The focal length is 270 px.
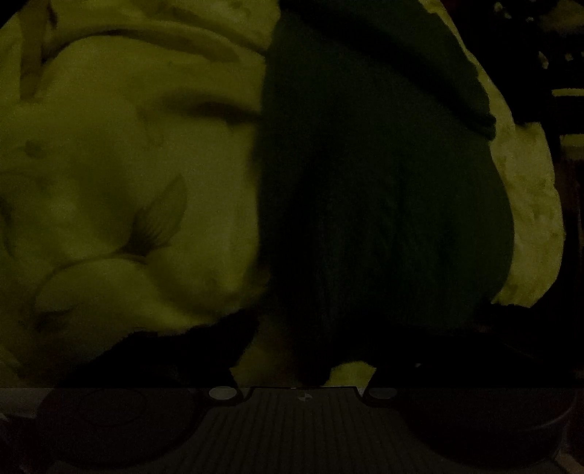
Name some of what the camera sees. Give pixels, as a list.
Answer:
- dark garment (376, 164)

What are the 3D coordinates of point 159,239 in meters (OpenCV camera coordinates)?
(-0.057, -0.003, 0.099)

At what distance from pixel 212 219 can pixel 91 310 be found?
0.069 meters

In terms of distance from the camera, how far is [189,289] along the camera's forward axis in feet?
0.357

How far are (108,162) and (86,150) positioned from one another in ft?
0.037

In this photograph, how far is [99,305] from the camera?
0.088 metres

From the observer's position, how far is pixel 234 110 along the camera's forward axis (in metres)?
0.128

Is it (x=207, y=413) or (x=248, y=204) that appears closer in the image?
(x=207, y=413)

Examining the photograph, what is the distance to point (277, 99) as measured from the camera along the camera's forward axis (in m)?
0.142

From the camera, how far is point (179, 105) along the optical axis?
0.105 metres

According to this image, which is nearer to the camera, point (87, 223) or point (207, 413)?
point (207, 413)

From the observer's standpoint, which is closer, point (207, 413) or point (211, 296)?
point (207, 413)

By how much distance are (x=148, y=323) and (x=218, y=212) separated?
2.33 inches

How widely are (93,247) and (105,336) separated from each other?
1.55 inches

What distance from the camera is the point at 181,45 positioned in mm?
119

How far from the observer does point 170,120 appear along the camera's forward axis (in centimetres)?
10.3

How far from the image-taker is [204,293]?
0.113 meters

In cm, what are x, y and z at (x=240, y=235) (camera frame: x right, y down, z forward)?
(-2.9, -0.5, 12.5)
